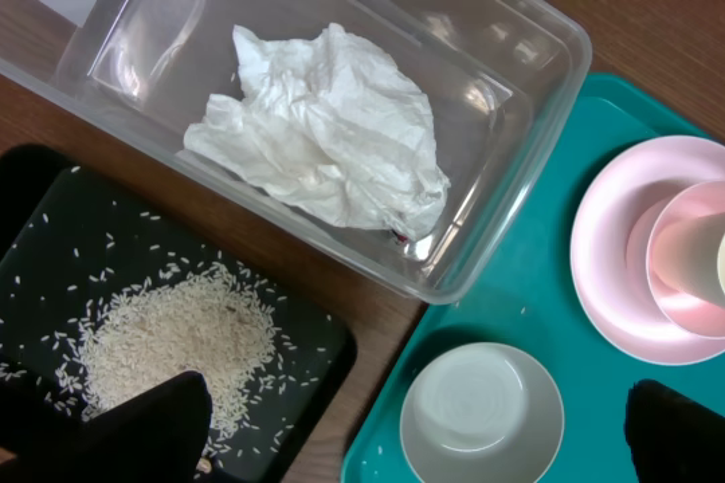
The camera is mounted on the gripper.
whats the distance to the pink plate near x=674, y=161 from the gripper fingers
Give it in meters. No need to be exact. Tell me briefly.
The pink plate near x=674, y=161 lies roughly 0.36 m from the fingertips.
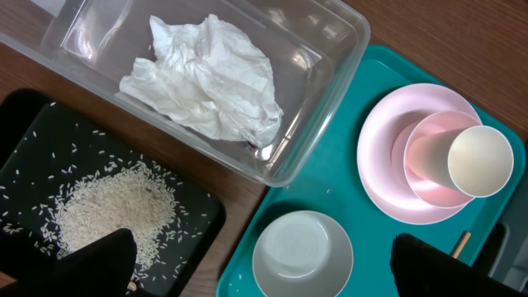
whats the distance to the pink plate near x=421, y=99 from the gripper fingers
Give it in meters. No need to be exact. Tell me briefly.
The pink plate near x=421, y=99 lies roughly 0.36 m from the fingertips.
